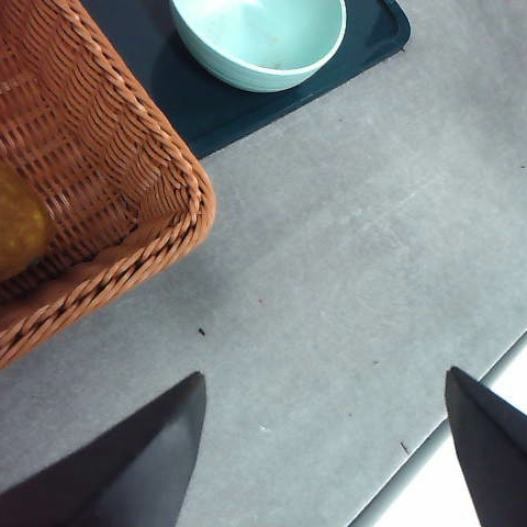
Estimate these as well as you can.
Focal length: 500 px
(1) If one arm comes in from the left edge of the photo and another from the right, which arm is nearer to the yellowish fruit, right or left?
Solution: left
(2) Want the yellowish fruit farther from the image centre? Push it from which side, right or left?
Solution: right
